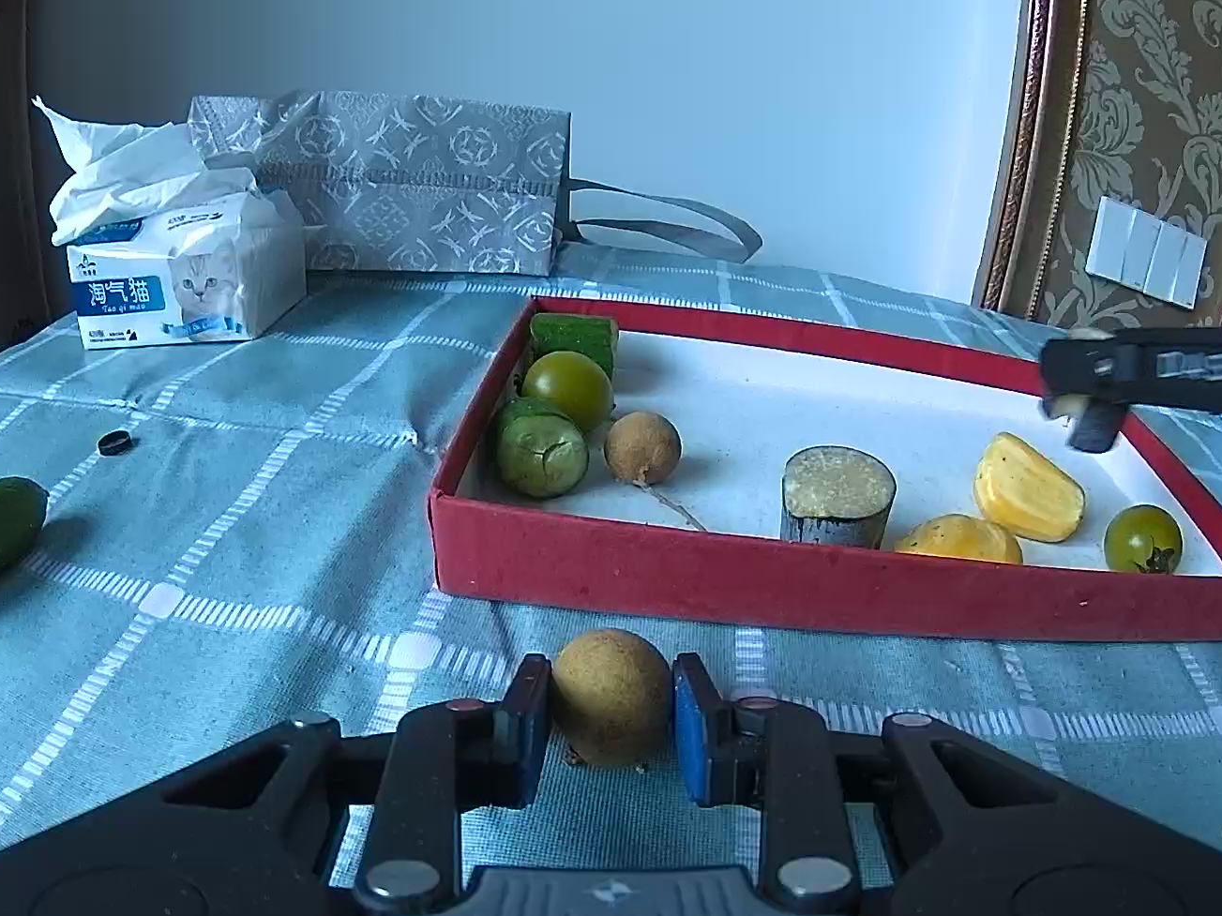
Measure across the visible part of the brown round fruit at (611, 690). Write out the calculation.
Physical size ~ 2.9 cm
Edges: (611, 629), (611, 768)
Size in the image = 768 - 629 = 139 px
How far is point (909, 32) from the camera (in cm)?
57.2
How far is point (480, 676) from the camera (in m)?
0.175
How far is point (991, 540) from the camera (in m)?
0.200
